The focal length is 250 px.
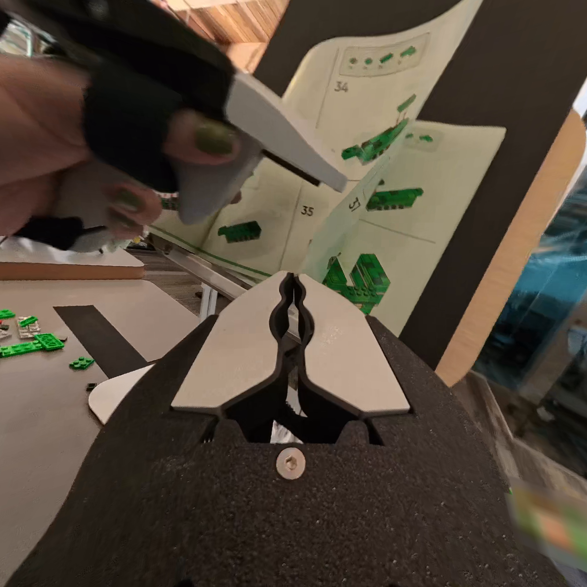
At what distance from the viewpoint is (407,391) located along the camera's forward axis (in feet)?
0.222

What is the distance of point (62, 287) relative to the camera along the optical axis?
0.415m

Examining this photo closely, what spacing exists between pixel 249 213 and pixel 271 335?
165mm

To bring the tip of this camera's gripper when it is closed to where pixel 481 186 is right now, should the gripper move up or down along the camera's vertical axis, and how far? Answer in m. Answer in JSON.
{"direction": "up", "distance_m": 0.063}

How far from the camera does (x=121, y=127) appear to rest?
0.272 ft

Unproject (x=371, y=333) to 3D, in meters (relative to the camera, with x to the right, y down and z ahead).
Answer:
(0.027, 0.014, 0.087)

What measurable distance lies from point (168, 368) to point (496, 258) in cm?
18.9

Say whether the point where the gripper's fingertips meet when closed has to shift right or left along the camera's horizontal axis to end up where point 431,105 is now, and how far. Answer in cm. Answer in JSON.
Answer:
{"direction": "right", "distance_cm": 10.7}

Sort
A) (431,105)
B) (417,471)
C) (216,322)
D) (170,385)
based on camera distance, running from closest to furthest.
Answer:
(417,471)
(170,385)
(216,322)
(431,105)

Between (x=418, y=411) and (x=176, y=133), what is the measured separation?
0.109 m

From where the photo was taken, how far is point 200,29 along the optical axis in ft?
14.251

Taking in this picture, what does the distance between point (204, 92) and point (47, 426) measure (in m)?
0.292

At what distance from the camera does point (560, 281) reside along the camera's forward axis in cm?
270.6

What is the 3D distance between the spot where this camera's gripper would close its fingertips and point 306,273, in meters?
0.024

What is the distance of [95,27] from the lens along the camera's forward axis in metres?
0.067

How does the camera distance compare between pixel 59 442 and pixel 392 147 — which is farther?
pixel 59 442

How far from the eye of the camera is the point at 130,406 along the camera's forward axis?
63 millimetres

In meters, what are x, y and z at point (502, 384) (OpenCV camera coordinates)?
(2.471, 1.079, 2.912)

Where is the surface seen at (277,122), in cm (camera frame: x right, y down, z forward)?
(-0.5, -5.9, 8.5)

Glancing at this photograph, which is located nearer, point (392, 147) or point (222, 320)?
point (222, 320)

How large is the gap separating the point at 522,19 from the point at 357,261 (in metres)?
0.212

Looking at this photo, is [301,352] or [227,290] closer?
[301,352]

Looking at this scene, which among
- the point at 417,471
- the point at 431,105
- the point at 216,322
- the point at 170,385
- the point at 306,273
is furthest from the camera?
the point at 431,105

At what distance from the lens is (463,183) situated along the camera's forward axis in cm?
17.0

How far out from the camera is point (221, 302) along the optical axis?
4.983 feet

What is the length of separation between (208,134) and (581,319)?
3.954 metres

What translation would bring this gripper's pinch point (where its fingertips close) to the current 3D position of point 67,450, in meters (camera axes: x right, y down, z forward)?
(-0.186, 0.139, 0.059)
